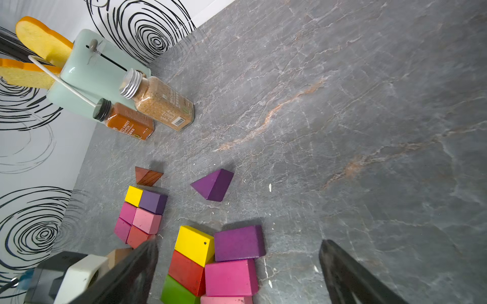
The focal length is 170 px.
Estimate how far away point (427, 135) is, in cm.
14.0
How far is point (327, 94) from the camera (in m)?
0.196
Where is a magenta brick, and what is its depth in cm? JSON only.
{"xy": [230, 276], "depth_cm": 18.1}
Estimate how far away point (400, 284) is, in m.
0.124
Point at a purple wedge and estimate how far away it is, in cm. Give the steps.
Location: (214, 185)
Edges: (204, 197), (216, 170)
Size in the image = sqrt((216 - 204)**2 + (197 - 170)**2) = 30 px
Actual size ~ 3.6 cm
Distance = focal length * actual size / size in the image = 170 * 3.6 / 30 = 20.4 cm
